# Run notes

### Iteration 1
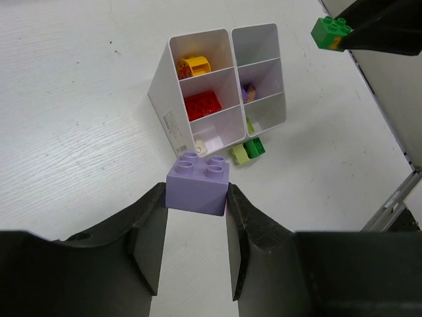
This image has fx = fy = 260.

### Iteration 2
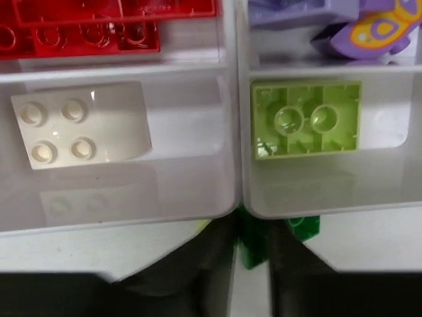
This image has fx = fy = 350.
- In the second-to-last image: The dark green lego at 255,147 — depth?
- 17.1in.
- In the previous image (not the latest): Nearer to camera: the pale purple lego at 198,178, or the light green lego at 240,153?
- The pale purple lego.
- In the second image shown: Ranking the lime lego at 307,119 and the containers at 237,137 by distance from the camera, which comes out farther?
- The lime lego.
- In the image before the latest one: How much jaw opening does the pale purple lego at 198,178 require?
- 1.2in.
